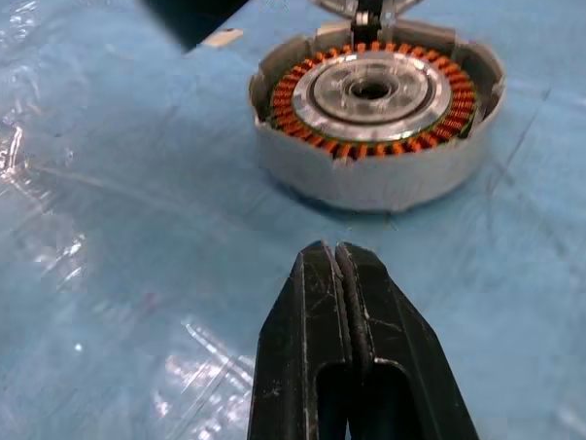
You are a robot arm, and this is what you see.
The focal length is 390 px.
Guess how far pixel (x=22, y=368) is from the lens. Answer in mm. -> 130 millimetres
How much further away from here is pixel (x=49, y=120) than the housing @ (x=377, y=113), in mm? -> 77 millimetres
am i right that pixel (x=28, y=100) is further from camera than pixel (x=63, y=419)
Return a boolean. -> True
Need depth of pixel (x=224, y=421) from the camera. Answer in mm. -> 113 millimetres
